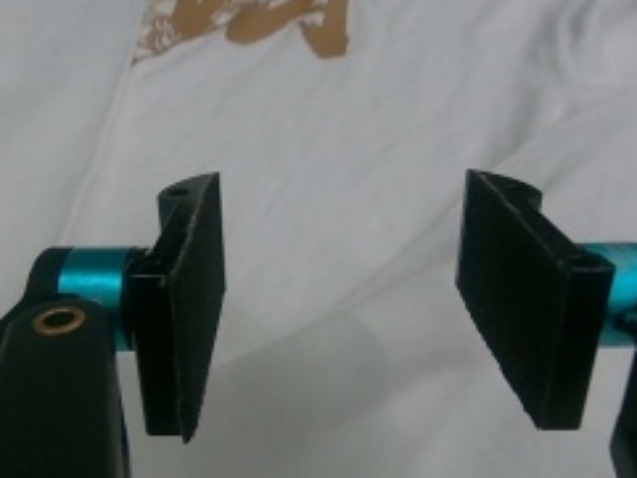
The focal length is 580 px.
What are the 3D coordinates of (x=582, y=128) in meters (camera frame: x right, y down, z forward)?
(0.105, -0.045, 0.234)

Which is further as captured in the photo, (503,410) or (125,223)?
(125,223)

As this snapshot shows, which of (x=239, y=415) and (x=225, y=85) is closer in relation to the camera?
(x=239, y=415)

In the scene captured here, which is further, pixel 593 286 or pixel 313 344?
pixel 313 344

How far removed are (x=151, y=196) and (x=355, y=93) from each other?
0.312 ft

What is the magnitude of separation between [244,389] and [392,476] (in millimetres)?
41

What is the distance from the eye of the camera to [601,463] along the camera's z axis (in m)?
0.143

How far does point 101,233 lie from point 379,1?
0.628 ft

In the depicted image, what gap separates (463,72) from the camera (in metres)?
0.249

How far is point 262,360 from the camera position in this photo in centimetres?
15.0

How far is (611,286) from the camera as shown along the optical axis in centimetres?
7.7

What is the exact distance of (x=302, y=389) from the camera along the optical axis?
0.147 m

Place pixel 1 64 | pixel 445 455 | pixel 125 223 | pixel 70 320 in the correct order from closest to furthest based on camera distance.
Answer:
pixel 70 320, pixel 445 455, pixel 125 223, pixel 1 64

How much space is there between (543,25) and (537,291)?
24.2 cm

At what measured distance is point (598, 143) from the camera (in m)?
0.229

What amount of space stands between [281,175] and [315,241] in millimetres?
31

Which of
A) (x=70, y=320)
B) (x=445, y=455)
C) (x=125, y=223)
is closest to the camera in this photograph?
(x=70, y=320)

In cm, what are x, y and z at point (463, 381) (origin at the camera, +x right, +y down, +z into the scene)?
(3.8, 3.7, 15.4)

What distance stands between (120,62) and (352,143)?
10.5 cm

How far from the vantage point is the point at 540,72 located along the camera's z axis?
256 mm

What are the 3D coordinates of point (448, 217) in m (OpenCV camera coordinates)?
(0.043, -0.007, 0.193)

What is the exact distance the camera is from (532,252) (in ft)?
0.278

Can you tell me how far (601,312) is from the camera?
3.08 inches
